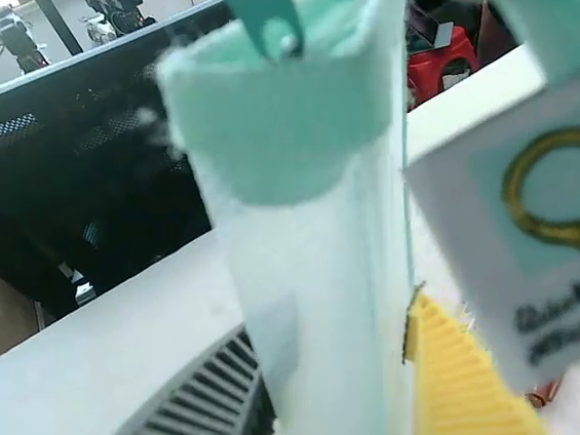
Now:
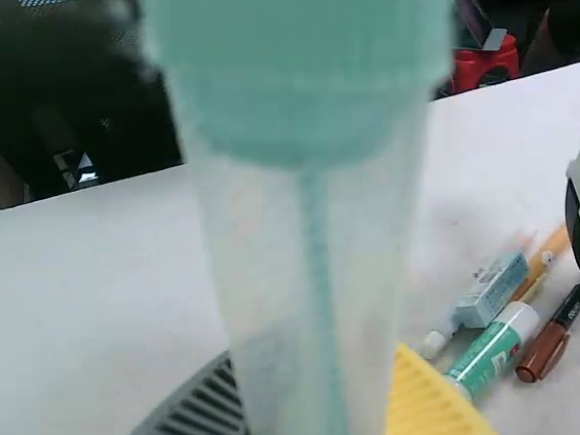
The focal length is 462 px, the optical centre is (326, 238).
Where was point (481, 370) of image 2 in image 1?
hidden
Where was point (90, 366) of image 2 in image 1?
out of view
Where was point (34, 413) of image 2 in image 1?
out of view
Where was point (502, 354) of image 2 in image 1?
hidden
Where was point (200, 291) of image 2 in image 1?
hidden
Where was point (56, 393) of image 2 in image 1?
out of view
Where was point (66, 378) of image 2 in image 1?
out of view
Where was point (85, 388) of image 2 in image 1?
out of view
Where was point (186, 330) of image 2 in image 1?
out of view
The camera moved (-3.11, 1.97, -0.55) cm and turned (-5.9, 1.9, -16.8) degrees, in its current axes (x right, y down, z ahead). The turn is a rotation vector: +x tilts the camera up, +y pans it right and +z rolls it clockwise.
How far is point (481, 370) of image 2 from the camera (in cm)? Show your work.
Match in image 1: hidden, so can't triangulate
Depth ~ 23.5 cm
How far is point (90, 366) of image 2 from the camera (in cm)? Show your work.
Match in image 1: out of view, so can't triangulate
Depth ~ 27.0 cm
